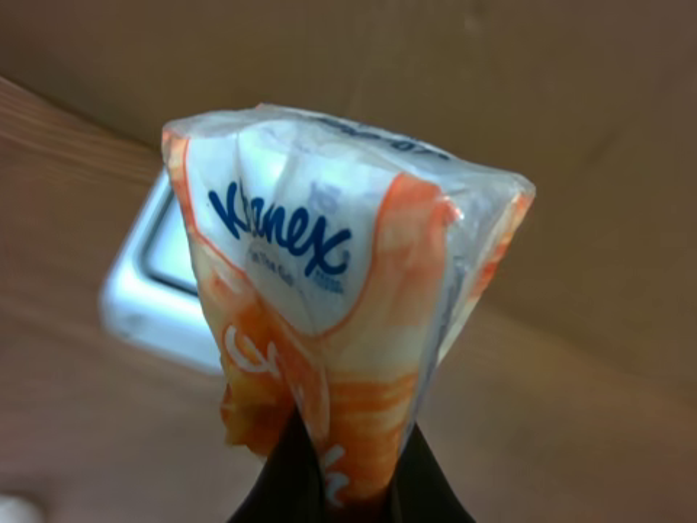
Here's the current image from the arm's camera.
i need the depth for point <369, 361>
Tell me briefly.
Point <369, 361> has a depth from the camera of 63 millimetres.
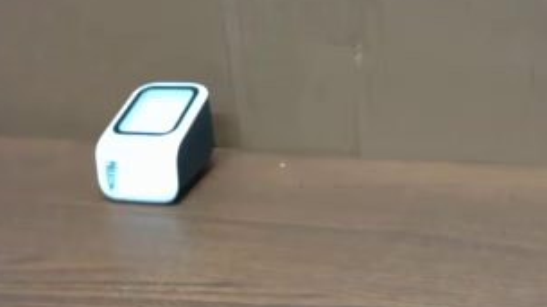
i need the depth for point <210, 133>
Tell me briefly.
Point <210, 133> has a depth from the camera of 646 millimetres.
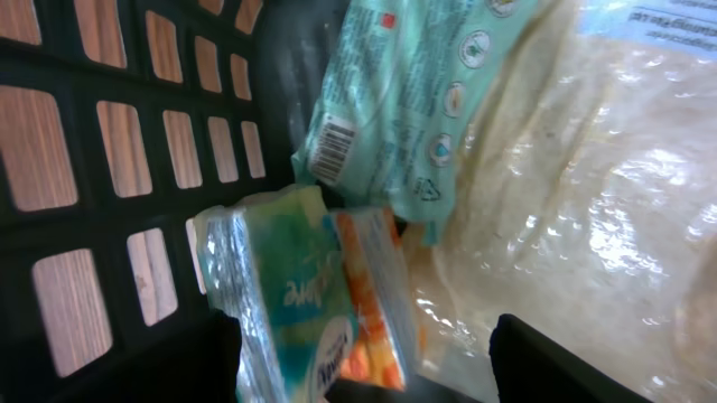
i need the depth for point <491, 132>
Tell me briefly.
Point <491, 132> has a depth from the camera of 150 millimetres.
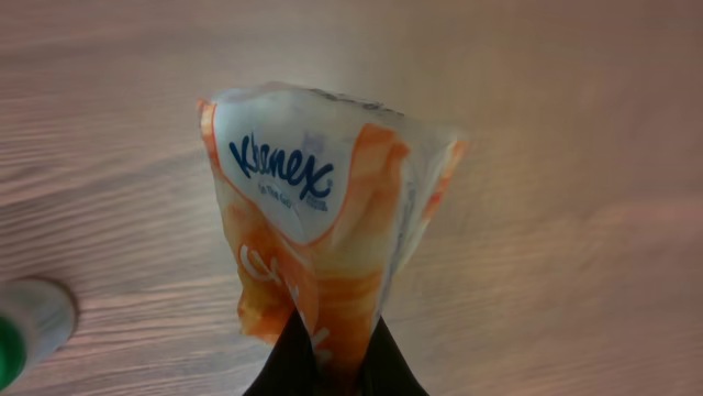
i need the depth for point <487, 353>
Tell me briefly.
Point <487, 353> has a depth from the camera of 369 millimetres.
